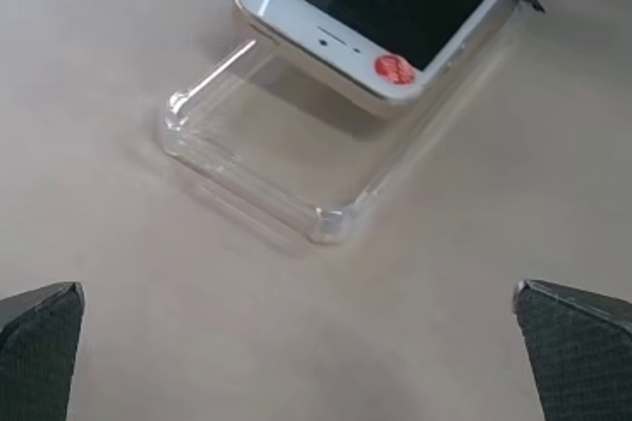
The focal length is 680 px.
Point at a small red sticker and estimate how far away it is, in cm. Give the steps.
Position in the image: (392, 66)
Edge pixels: (376, 59), (413, 78)
Size in pixels = sqrt((413 - 376)^2 + (78 - 59)^2) = 42 px
Physical size: about 1.1 cm
Depth = focal length * physical size / size in pixels = 680 * 1.1 / 42 = 17.8 cm
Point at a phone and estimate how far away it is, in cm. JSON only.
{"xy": [332, 18], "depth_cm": 18.6}
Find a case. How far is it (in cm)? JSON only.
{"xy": [260, 126], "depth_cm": 17.8}
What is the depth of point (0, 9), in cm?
18.8
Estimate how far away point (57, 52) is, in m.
0.180
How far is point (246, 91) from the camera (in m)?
0.183
